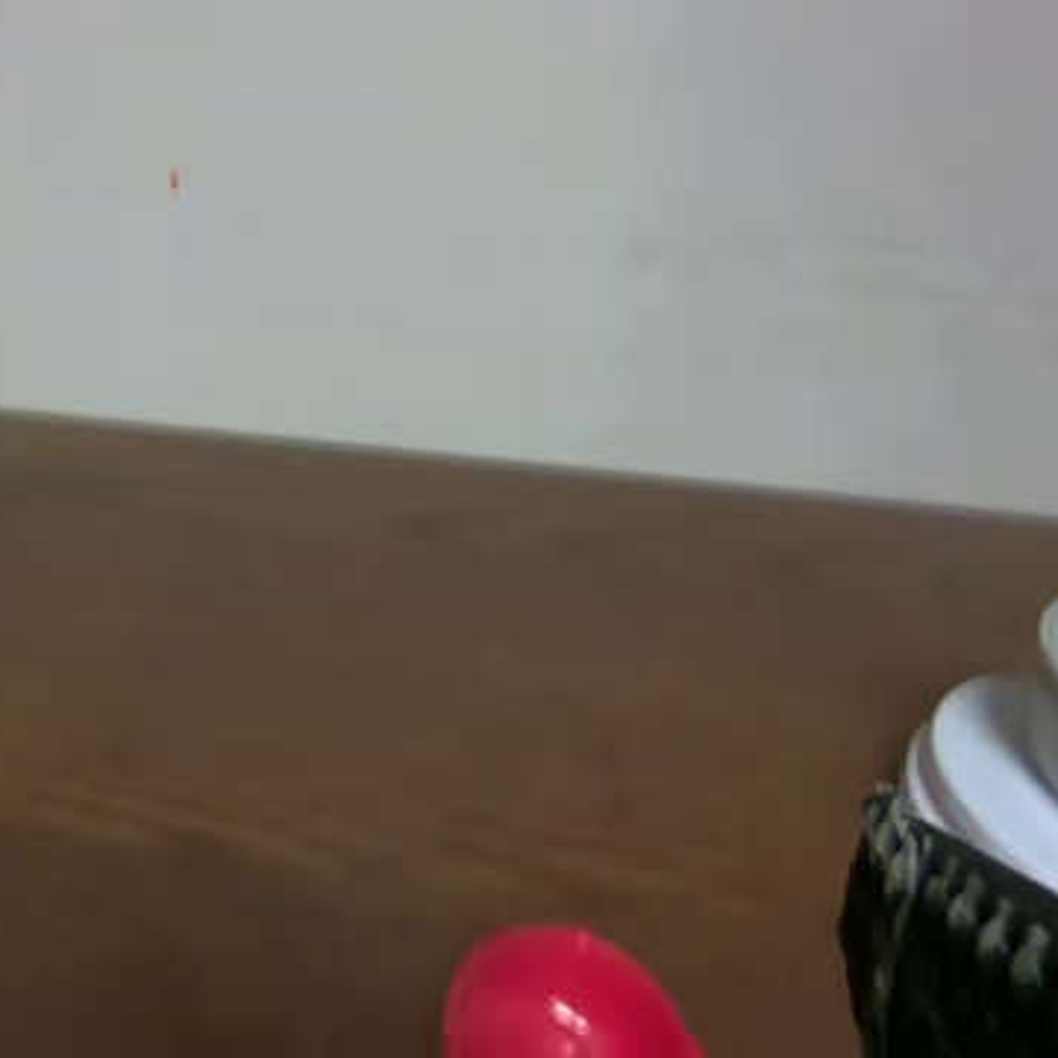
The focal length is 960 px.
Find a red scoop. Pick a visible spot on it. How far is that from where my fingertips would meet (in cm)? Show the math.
Where the fingertips would meet: at (399, 869), depth ≈ 9.5 cm
Red scoop: at (556, 997), depth ≈ 26.2 cm
Ahead = object depth - fingertip depth = 26.2 - 9.5 = 16.7 cm
Right of the fingertips ≈ 4.2 cm
Down from the fingertips ≈ 9.5 cm
Distance = √(ahead² + right² + down²) = √(16.7² + 4.2² + 9.5²) = 19.7 cm
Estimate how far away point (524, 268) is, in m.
0.551
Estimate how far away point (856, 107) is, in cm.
50.2
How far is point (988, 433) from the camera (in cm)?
58.0
